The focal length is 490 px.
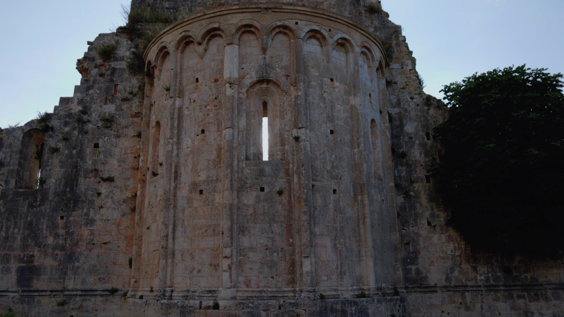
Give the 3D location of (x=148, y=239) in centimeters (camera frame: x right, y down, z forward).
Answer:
(-367, 222, 1343)

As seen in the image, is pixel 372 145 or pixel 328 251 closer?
pixel 328 251

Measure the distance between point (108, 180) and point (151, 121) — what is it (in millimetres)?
2376

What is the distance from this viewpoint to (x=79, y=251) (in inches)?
576

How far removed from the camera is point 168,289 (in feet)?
39.6

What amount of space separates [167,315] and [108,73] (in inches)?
345

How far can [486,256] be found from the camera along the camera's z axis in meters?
14.7

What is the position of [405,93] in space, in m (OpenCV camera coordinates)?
(4.18, -2.18, 16.52)

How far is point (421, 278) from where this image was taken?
14672 mm

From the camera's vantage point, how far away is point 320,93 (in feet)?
43.2

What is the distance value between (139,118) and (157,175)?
3003 millimetres

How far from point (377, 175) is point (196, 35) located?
6.52 metres

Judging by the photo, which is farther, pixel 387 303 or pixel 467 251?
pixel 467 251

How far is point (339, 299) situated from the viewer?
11562mm

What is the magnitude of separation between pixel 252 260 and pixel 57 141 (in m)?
8.19

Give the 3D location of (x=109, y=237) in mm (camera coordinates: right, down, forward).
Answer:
(-5188, 2392, 14703)

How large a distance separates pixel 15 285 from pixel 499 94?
1526cm

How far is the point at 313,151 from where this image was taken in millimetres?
12555

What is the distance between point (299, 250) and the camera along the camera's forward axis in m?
11.7

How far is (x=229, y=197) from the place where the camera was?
12.0 metres

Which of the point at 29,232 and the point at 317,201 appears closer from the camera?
the point at 317,201
